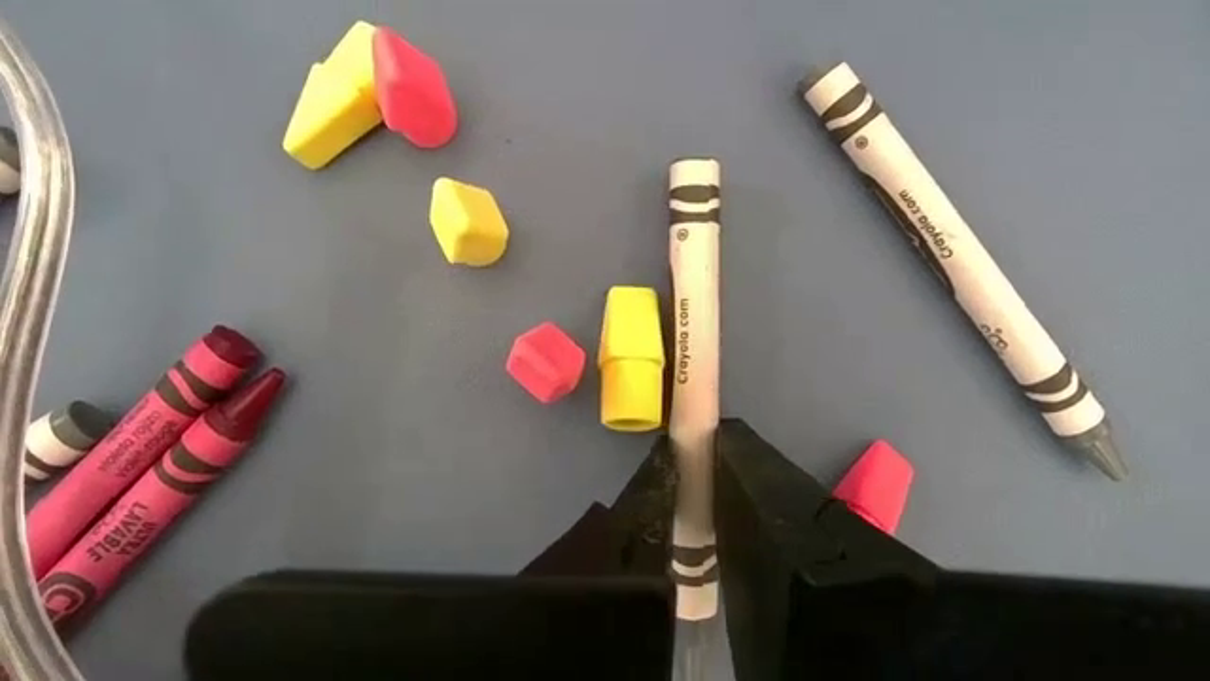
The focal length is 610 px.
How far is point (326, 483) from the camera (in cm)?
10.6
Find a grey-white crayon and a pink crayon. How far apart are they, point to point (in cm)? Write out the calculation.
Grey-white crayon: at (838, 97), depth ≈ 10.4 cm
Pink crayon: at (82, 577), depth ≈ 9.7 cm
Offset in the image plane ≈ 14.7 cm
Depth offset = 10.4 - 9.7 = 0.7 cm
Straight-line distance = √(offset in the image plane² + depth offset²) = √(14.7² + 0.7²) = 14.7 cm
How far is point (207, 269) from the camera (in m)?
0.106
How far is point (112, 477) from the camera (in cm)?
9.5
